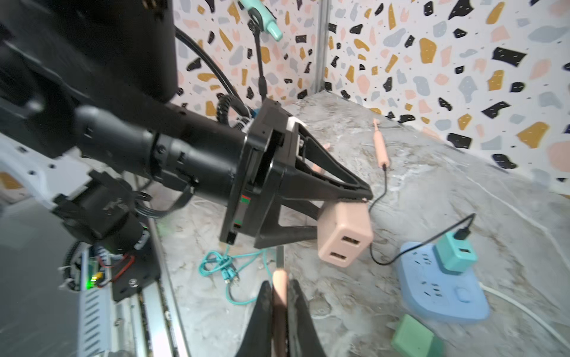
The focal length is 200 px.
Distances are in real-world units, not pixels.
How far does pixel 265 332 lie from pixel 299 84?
0.862 m

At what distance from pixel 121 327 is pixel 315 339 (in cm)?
36.9

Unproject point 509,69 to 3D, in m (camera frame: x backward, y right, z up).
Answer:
(-0.426, 0.489, 0.214)

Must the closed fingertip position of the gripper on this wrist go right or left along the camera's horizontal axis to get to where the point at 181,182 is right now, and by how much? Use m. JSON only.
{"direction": "left", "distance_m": 0.066}

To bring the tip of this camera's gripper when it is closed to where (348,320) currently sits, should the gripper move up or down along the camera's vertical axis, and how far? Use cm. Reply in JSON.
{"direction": "down", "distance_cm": 13.8}

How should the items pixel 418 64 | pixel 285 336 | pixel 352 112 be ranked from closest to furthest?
1. pixel 285 336
2. pixel 418 64
3. pixel 352 112

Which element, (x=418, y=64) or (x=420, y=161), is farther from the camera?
(x=418, y=64)

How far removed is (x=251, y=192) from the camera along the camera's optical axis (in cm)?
12.7

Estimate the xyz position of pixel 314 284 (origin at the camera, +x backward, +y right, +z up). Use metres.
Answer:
(-0.318, 0.053, -0.159)

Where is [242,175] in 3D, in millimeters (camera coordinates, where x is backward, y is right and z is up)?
(-121, -23, 1)

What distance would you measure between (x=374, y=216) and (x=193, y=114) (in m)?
0.378

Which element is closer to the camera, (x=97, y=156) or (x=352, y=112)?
(x=97, y=156)

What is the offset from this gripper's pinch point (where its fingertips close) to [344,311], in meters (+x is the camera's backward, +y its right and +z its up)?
(-0.197, 0.092, -0.132)

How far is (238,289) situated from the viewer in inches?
12.63

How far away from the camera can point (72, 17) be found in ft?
0.254

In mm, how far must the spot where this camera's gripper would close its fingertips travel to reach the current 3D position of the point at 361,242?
66

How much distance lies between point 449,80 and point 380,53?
21.0 centimetres

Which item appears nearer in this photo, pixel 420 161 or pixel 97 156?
pixel 97 156

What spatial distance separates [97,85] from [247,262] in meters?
0.312

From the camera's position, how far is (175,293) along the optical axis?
0.323m

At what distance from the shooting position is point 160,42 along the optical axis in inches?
3.89

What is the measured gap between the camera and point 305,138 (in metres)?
0.156

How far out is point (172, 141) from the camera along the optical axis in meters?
0.127

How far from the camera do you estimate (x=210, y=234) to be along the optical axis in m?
0.394

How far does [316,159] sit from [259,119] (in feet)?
0.201

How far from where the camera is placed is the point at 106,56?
0.088 meters

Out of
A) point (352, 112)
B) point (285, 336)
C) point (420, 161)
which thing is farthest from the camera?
point (352, 112)
